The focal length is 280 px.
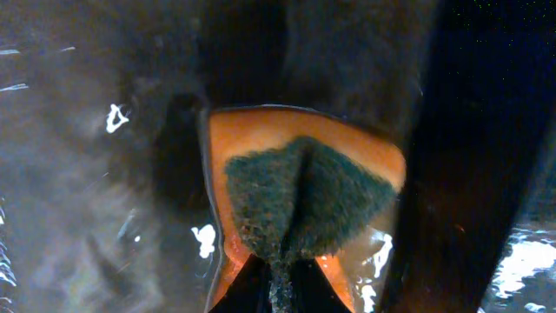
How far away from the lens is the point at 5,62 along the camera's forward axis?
0.252 feet

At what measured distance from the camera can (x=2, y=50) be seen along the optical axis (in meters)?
0.08

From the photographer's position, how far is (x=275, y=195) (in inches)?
3.70

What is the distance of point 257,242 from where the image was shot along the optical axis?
89 millimetres

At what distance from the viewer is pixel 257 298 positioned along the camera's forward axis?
2.39 inches

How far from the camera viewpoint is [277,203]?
0.306 ft

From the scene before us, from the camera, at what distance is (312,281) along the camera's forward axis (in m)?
0.07
